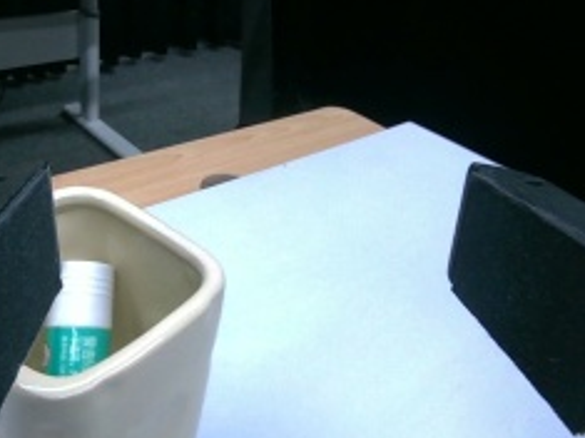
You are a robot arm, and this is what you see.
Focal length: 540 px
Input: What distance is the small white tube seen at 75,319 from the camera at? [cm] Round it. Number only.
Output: 19
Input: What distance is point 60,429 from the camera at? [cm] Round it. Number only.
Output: 14
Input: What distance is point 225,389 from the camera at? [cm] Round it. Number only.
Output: 27
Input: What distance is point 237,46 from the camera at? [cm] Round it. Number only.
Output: 281
